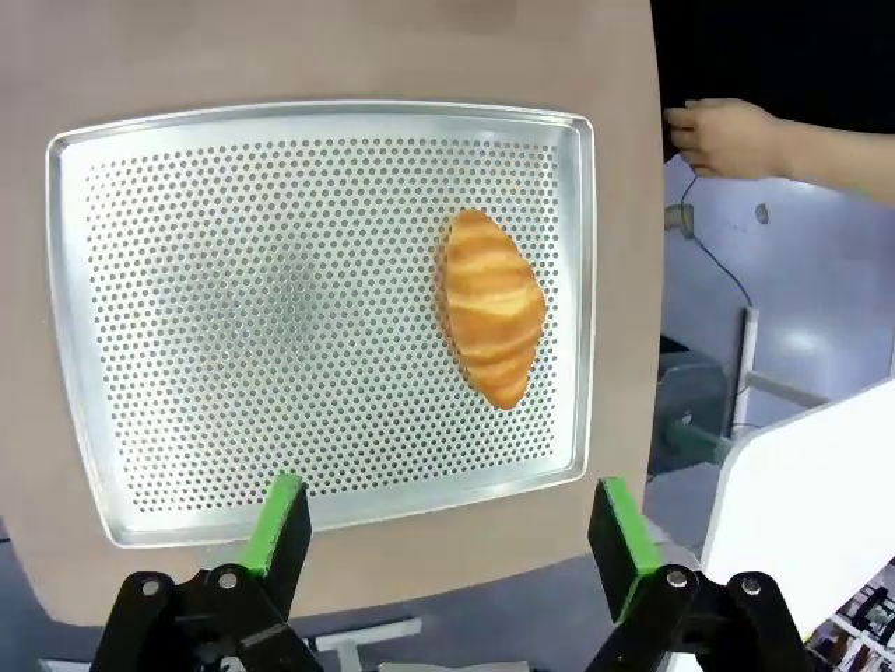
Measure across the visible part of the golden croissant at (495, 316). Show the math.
True span ≈ 12.8 cm
Edge pixels: (451, 221), (527, 385)
Span in the image = √((527 − 451)² + (385 − 221)²) = 181 px
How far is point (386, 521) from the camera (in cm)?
39.0
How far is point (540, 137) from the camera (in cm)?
36.3
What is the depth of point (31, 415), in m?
0.28
